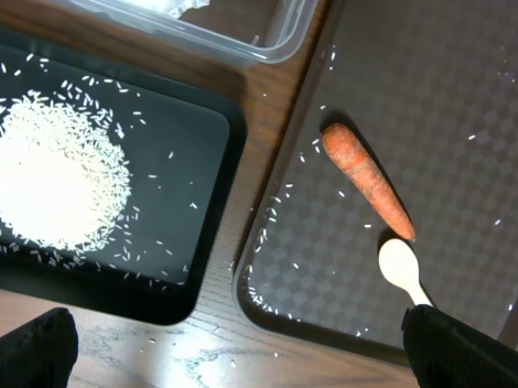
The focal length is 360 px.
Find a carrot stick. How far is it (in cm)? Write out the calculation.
Position in the image: (348, 154)
Opposite edges: (361, 191), (382, 174)
Span in pixels = √((382 - 361)² + (191 - 174)²) = 27 px
True span ≈ 2.2 cm
Depth = focal length × true span / span in pixels = 360 × 2.2 / 27 = 29.3 cm
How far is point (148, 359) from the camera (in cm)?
33.8
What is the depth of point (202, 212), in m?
0.313
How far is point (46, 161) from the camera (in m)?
0.291
